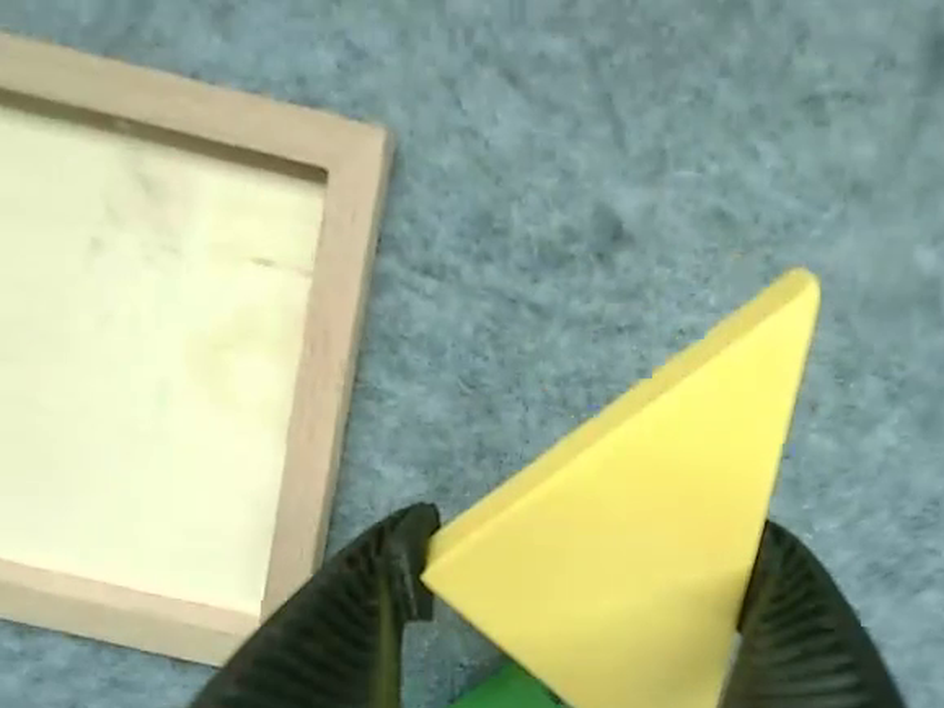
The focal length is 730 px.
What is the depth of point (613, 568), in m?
0.110
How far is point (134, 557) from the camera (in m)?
0.164
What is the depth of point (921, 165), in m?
0.143
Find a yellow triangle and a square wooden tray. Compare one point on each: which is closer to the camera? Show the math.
Yellow triangle: pixel (604, 563), depth ≈ 11.0 cm
Square wooden tray: pixel (189, 221), depth ≈ 14.6 cm
Depths: 11.0 < 14.6
Closer to the camera: yellow triangle
